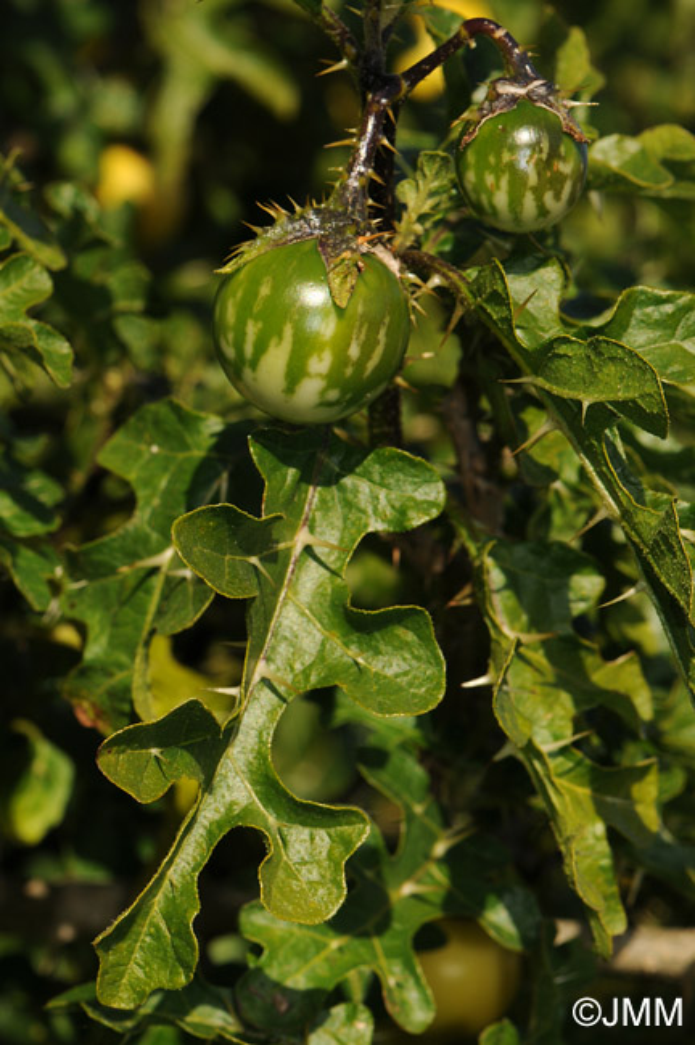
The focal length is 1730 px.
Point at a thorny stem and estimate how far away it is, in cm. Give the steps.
Location: (380, 139)
Edges: (374, 441), (380, 0)
Apparent size = sqrt((380 - 374)**2 + (441 - 0)**2) = 441 px
Real size ~ 6.1 cm
Distance from the camera = focal length * real size / apparent size = 1730 * 6.1 / 441 = 23.9 cm
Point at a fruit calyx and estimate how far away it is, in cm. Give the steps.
Location: (510, 100)
Edges: (464, 113), (576, 103)
Apparent size = sqrt((576 - 464)**2 + (113 - 103)**2) = 112 px
Real size ~ 1.6 cm
Distance from the camera = focal length * real size / apparent size = 1730 * 1.6 / 112 = 24.7 cm
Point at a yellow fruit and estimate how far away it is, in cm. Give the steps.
Location: (468, 979)
Edges: (457, 1040), (475, 922)
Apparent size = sqrt((475 - 457)**2 + (1040 - 922)**2) = 119 px
Real size ~ 2.2 cm
Distance from the camera = focal length * real size / apparent size = 1730 * 2.2 / 119 = 32.0 cm
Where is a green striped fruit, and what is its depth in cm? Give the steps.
Location: (309, 335)
Edges: (214, 322), (404, 348)
Apparent size = sqrt((404 - 214)**2 + (348 - 322)**2) = 192 px
Real size ~ 2.6 cm
Distance from the camera = focal length * real size / apparent size = 1730 * 2.6 / 192 = 23.4 cm
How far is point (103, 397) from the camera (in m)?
0.360
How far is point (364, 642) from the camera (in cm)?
24.9
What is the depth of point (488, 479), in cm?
29.1
